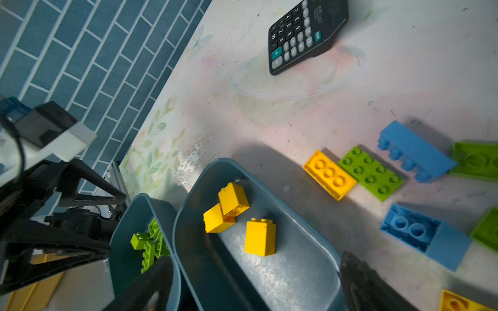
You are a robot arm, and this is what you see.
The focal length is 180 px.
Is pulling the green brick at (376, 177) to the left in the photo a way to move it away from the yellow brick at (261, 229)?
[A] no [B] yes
A
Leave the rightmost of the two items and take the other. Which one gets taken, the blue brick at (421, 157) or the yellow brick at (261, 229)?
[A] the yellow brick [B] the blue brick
A
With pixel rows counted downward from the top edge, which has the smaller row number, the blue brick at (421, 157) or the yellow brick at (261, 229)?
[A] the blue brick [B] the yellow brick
A
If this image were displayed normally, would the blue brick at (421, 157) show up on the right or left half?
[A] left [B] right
B
